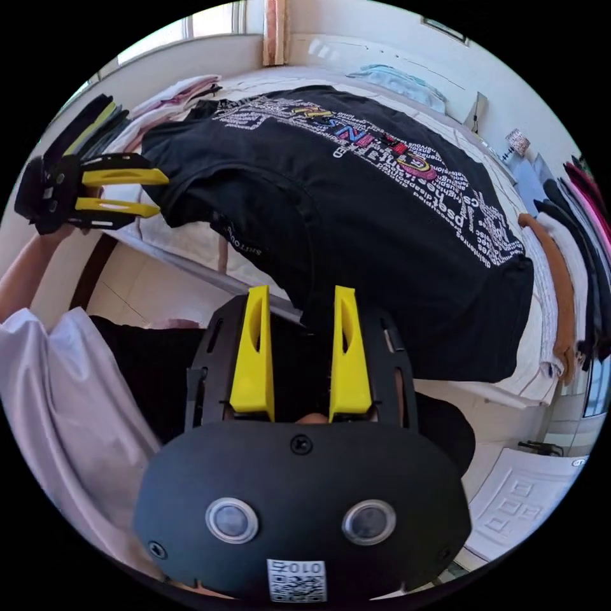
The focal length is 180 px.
**How much greater is the camera distance to the surface at [274, 153] than to the surface at [243, 373]? Round it.**
10cm

**what depth is the surface at [206, 249] at
Round it.**
20cm

**Is the surface at [357, 209] more than 34cm from where the picture was taken? Return a boolean.**
False

